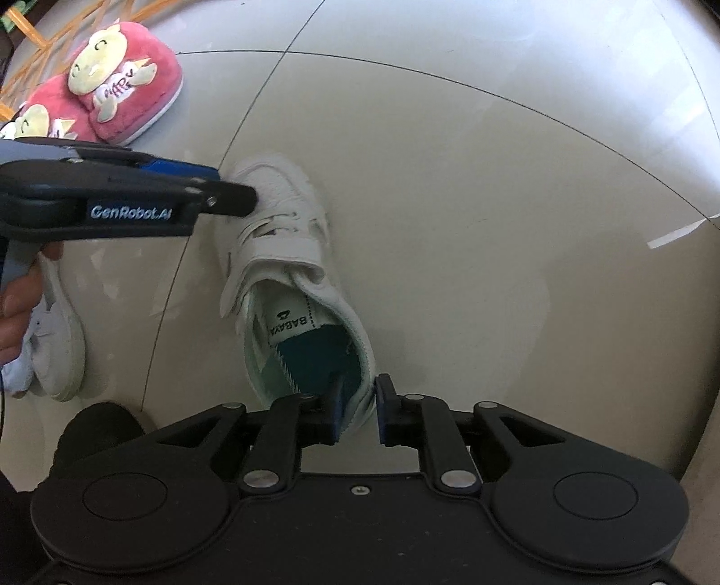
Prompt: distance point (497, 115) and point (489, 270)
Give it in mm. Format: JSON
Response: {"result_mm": 137}

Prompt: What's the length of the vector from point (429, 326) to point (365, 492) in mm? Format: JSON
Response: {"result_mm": 173}

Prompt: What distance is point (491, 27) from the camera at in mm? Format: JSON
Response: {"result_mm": 251}

